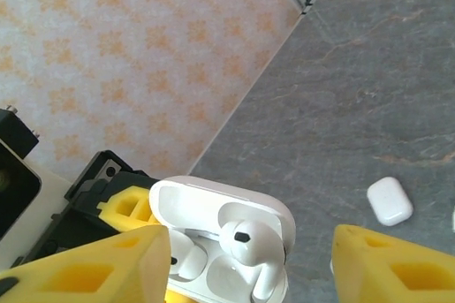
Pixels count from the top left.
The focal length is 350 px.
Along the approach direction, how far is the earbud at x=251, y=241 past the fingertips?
Estimated 11 mm.
